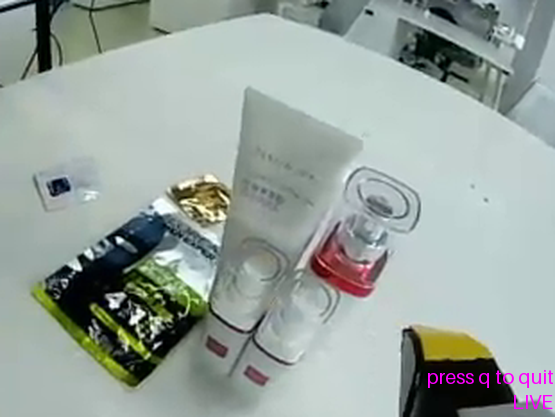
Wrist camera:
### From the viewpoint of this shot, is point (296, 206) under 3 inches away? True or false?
False.

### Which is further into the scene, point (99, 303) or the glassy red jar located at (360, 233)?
Point (99, 303), by depth.

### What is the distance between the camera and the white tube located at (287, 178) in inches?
7.0 inches, roughly.

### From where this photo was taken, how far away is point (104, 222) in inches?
Estimated at 12.8 inches.

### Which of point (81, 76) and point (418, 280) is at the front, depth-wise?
Point (418, 280) is in front.

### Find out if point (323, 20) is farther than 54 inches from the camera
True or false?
True.

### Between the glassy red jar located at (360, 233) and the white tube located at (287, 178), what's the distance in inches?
Approximately 1.7 inches.

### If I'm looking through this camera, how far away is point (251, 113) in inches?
The camera is 6.8 inches from point (251, 113).

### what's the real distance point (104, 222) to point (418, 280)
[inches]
~12.6 inches

